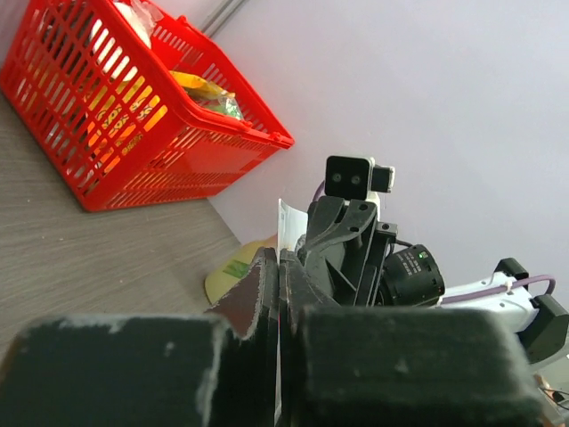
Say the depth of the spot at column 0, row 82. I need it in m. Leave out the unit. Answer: 0.516
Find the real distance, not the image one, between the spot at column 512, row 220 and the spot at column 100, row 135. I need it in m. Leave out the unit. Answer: 0.732
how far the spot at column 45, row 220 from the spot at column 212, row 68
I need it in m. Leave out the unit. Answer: 0.542
